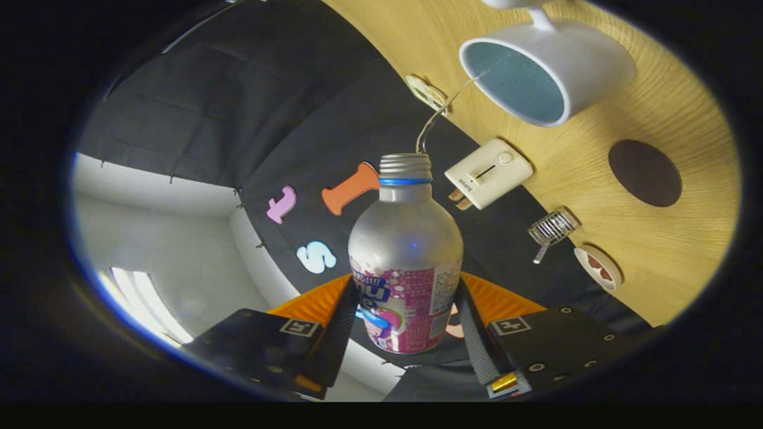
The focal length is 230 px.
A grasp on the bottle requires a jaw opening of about 2.3 inches.
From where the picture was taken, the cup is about 2.4 inches away.
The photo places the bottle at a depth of 3.9 inches.
